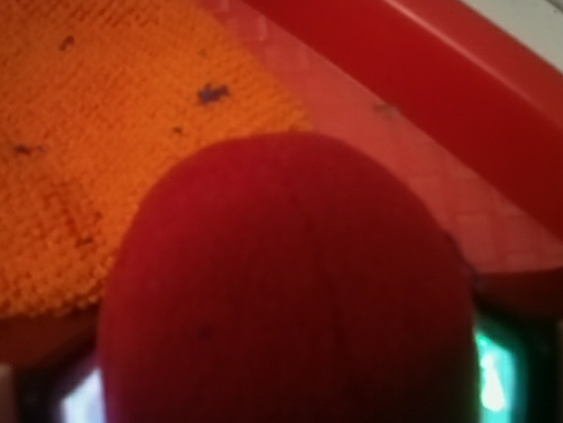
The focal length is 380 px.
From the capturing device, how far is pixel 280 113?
6.5 centimetres

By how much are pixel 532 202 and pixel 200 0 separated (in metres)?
0.08

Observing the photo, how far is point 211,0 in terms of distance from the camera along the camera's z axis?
8.2 cm

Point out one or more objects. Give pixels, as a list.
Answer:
- red plush fruit (284, 314)

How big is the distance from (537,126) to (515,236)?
0.071ft

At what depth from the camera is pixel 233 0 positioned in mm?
82

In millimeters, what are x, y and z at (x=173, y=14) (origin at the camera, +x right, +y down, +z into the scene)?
(-21, -38, 71)

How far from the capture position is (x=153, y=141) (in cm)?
6.5

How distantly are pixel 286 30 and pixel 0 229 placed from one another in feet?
0.22

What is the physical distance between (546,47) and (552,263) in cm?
5.2

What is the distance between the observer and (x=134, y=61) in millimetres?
69

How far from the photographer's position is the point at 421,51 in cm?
6.7

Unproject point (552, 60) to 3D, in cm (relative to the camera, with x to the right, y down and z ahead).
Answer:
(6.4, -3.6, 8.4)

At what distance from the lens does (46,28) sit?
0.07m

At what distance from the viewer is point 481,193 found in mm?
74
